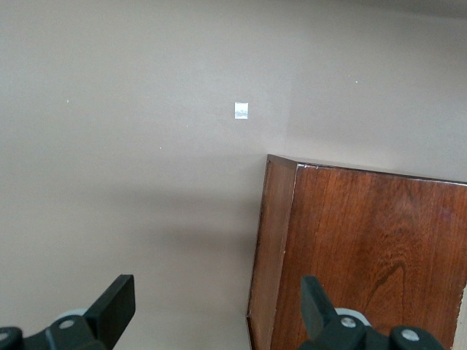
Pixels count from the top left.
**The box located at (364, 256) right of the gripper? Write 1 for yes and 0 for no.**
1

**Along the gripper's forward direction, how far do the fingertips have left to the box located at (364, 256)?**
approx. 19.2 centimeters

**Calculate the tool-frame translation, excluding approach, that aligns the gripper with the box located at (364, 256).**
right 17.5 centimeters and down 5.5 centimeters

